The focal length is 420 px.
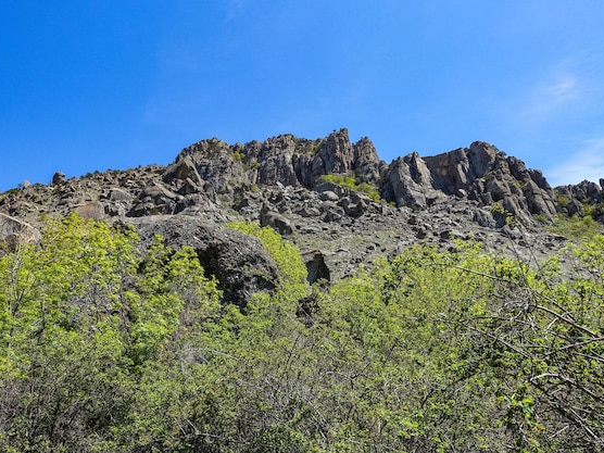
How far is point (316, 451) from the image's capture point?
5.50 m

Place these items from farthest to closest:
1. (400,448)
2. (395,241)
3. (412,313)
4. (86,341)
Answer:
1. (395,241)
2. (412,313)
3. (86,341)
4. (400,448)

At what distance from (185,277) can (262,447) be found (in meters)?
7.10

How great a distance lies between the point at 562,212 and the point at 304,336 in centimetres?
8213

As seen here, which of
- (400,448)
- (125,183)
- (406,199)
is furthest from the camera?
(406,199)

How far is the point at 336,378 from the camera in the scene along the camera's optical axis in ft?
25.5

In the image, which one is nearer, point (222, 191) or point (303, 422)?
point (303, 422)

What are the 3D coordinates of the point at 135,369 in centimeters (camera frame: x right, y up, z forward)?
(-347, -299, 882)

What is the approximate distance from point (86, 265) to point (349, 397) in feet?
26.2

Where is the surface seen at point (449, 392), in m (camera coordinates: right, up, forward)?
(2.10, -2.37, 5.88)

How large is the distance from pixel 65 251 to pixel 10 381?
5575 mm

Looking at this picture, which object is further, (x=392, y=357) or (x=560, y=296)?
(x=392, y=357)

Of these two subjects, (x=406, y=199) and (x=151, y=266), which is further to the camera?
(x=406, y=199)

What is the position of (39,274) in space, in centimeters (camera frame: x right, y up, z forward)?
(-616, -113, 1003)

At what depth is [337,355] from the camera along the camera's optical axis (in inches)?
329

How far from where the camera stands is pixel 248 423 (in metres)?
7.15

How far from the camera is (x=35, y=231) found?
23.4m

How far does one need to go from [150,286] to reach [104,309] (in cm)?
145

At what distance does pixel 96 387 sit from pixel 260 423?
319 centimetres

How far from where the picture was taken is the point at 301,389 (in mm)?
7046

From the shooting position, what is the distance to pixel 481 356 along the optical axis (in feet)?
14.3

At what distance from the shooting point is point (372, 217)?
5933 cm

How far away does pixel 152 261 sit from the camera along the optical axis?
13.3 m
